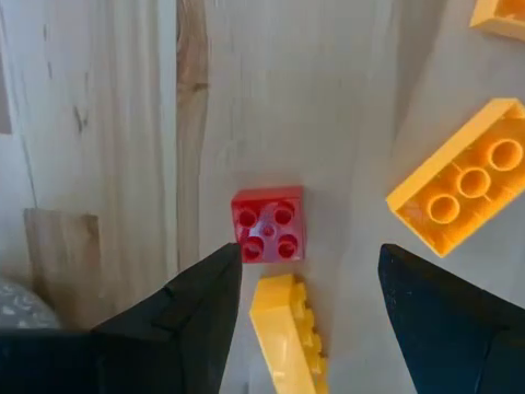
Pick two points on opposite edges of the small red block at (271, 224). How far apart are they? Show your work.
Physical size ≈ 3.3 cm
Edge pixels: (234, 228), (304, 222)
Apparent size = √((304 - 234)² + (228 - 222)²) = 70 px
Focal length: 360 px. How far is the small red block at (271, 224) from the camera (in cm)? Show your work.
Distance = focal length · physical size / apparent size = 360 · 3.3 / 70 = 17.0 cm
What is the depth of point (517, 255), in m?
0.18
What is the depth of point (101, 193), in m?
0.19
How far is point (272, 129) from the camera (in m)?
0.17
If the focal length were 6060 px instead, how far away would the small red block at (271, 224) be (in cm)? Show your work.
Distance = focal length · physical size / apparent size = 6060 · 3.3 / 70 = 285.7 cm
